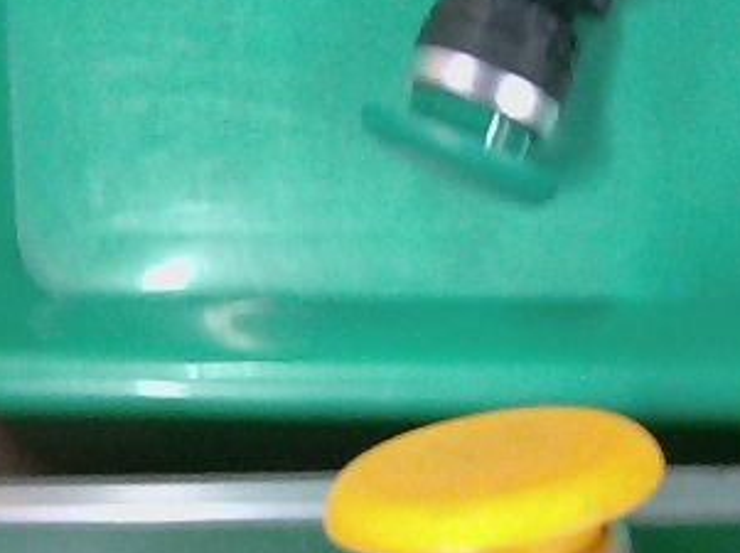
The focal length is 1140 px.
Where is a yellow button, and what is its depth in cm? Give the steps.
Position in the image: (478, 500)
Opposite edges: (327, 515), (660, 480)
Size in pixels = sqrt((660 - 327)^2 + (515 - 480)^2) = 335 px
True size ≈ 4.0 cm
Depth = focal length * true size / size in pixels = 1140 * 4.0 / 335 = 13.6 cm
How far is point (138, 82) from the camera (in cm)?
23.0
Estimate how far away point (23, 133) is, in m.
0.233
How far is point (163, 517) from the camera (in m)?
0.175
